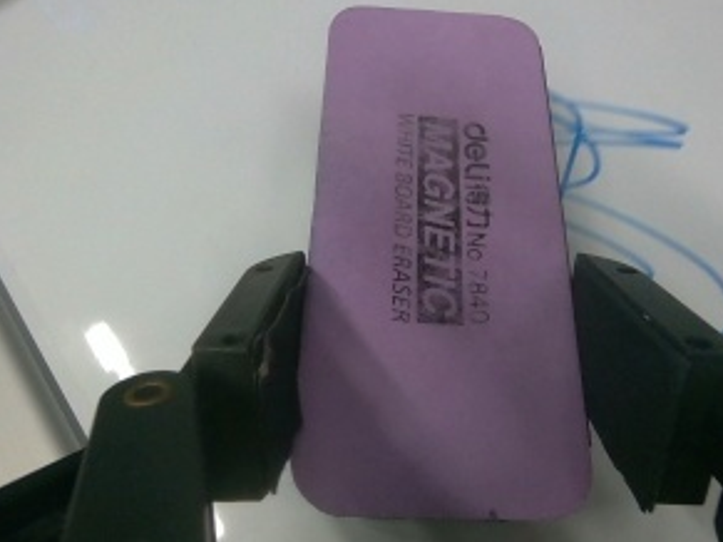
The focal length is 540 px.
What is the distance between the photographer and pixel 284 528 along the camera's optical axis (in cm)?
12.1

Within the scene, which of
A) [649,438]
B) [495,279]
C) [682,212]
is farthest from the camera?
[682,212]

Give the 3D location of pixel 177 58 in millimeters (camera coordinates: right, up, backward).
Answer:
(-61, 71, -181)

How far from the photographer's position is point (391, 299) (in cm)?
9.2

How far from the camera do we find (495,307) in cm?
9.2

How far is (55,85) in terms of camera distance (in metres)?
0.185

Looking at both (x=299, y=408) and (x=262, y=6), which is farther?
(x=262, y=6)

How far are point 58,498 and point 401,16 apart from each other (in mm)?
111

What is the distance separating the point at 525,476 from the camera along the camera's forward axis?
8.3cm

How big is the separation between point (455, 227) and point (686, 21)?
0.120m

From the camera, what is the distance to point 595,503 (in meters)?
0.113

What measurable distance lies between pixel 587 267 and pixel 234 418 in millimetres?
62

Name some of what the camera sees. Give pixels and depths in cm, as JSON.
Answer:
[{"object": "purple whiteboard eraser", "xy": [443, 269], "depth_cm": 9.4}]

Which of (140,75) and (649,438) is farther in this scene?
(140,75)

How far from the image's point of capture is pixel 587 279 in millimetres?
88

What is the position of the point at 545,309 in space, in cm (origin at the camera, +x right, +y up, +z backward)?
(3.2, -0.7, -9.1)

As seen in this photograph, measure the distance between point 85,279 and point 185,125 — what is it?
0.180 feet

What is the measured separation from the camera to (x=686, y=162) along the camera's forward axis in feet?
0.456
